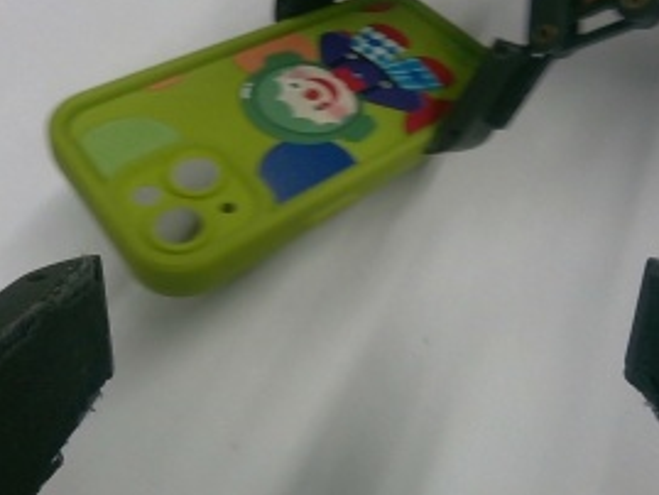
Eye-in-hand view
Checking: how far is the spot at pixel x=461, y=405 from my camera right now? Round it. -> 18 centimetres
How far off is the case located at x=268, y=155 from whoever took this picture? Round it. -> 16 centimetres
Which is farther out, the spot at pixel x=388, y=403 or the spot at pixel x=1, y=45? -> the spot at pixel x=1, y=45
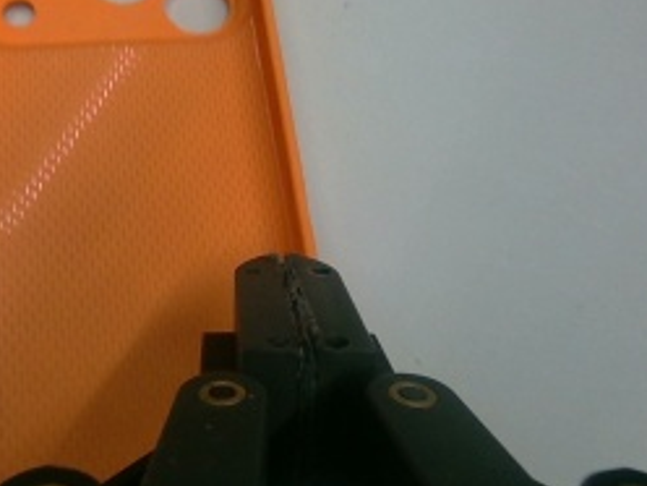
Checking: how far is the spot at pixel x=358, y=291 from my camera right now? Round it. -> 13 centimetres
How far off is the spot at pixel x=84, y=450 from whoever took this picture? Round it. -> 10 centimetres
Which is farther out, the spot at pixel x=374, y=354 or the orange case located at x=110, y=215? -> the orange case located at x=110, y=215
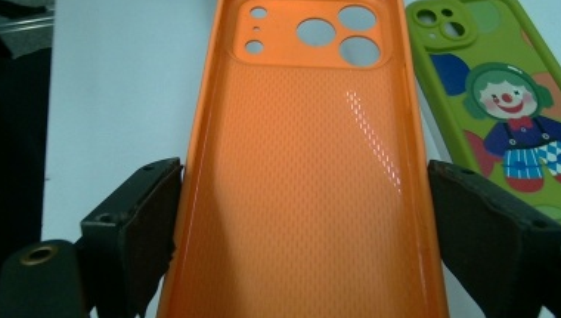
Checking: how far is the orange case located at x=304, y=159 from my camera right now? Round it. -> 9 centimetres
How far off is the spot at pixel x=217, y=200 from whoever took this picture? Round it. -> 9 centimetres
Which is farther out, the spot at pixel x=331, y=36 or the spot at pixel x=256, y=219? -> the spot at pixel x=331, y=36
